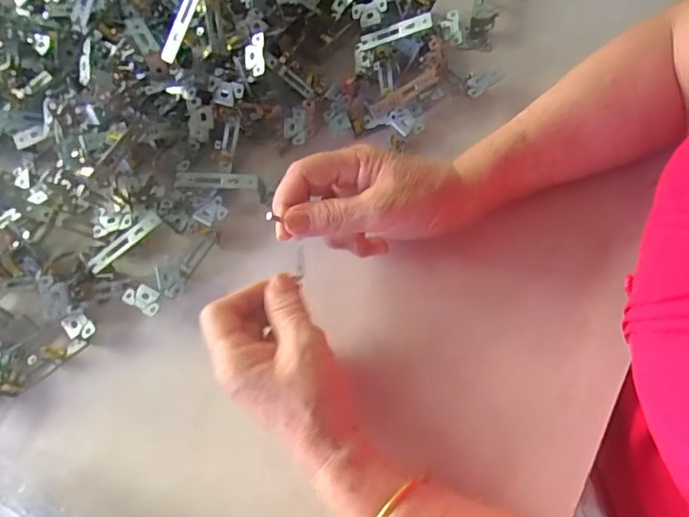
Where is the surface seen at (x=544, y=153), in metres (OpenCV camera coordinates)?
(0.150, -0.078, 0.367)

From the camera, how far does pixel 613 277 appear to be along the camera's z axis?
382 millimetres

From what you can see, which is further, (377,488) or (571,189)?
(571,189)

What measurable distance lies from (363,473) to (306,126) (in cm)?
30.4

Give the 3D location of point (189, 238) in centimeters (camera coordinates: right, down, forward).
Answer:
(-13.4, -1.7, 47.5)

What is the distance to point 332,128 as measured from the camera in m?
0.465

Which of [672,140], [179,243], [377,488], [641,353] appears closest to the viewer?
[641,353]

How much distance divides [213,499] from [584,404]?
0.922 ft

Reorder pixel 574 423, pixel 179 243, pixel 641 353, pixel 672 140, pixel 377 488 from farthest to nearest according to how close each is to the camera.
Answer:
pixel 179 243, pixel 672 140, pixel 574 423, pixel 377 488, pixel 641 353

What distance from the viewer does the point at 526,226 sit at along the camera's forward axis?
40.8 centimetres

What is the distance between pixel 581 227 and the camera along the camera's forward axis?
1.314 feet

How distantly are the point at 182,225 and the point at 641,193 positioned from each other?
39.8 centimetres

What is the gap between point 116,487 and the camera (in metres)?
0.393

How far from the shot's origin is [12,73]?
51.0 cm

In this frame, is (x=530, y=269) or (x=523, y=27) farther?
(x=523, y=27)

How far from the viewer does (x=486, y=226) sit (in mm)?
410

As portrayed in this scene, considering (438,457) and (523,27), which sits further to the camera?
(523,27)

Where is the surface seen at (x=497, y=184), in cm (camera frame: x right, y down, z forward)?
(11.3, -5.4, 36.5)

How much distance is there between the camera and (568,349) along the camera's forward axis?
36.9cm

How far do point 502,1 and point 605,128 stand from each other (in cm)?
21.2

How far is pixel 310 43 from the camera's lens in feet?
1.664

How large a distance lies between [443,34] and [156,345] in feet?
1.188

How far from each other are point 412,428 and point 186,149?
0.313m
